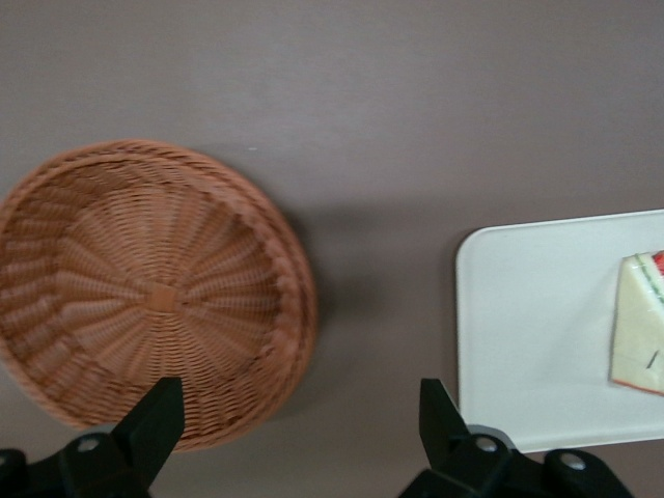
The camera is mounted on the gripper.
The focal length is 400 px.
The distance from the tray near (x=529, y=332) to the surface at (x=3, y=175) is 0.54 meters.
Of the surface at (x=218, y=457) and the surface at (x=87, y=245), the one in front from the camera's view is the surface at (x=87, y=245).
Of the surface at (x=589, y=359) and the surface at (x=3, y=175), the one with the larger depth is the surface at (x=589, y=359).
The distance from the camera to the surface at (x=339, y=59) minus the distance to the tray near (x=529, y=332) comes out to -0.07 meters.
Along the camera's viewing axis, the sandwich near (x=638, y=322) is 0.40 meters out.
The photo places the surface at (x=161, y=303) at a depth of 0.40 meters.
